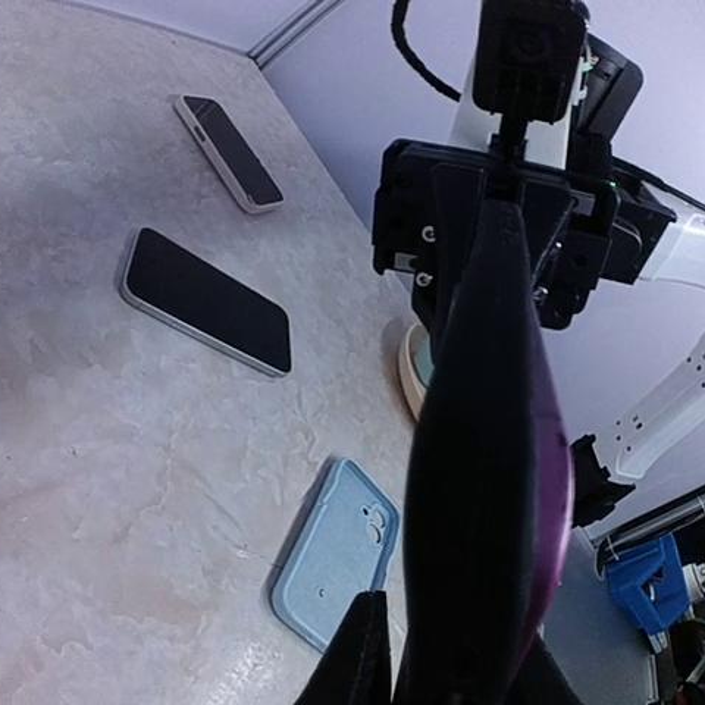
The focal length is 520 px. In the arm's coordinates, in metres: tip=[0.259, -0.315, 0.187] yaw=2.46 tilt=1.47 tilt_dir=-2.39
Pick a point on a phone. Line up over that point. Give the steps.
Phone: pixel (168, 282)
Going straight down, the gripper lands at: (92, 683)
Gap right in the image ≈ -0.064 m, after correcting for the viewing angle (in raw pixels, the point is right of the landing spot)
Gap up in the image ≈ 0.241 m
Image right, in the arm's axes = (cos(yaw), sin(yaw)) = (cos(2.46), sin(2.46)) = (-0.777, 0.630)
Image up, in the arm's axes = (-sin(yaw), cos(yaw)) = (-0.630, -0.777)
Move = gap right · image right + gap up · image up = -0.064 · (-0.777, 0.630) + 0.241 · (-0.630, -0.777) = (-0.102, -0.228) m
Target = tip + move = (0.259, -0.315) + (-0.102, -0.228) = (0.157, -0.543) m
Length of the move = √((-0.102)² + (-0.228)²) = 0.250 m
Lined up before the move (within 0.02 m)? 0.250 ≥ 0.02, so no
